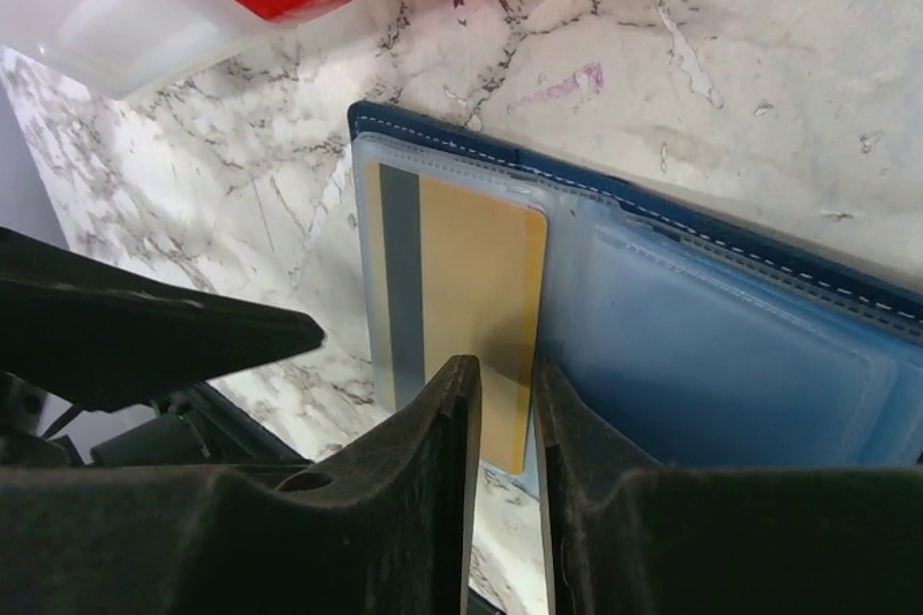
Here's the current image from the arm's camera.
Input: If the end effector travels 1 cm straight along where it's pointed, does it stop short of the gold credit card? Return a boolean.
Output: True
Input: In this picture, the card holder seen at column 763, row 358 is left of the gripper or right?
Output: Right
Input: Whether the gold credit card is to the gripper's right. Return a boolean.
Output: False
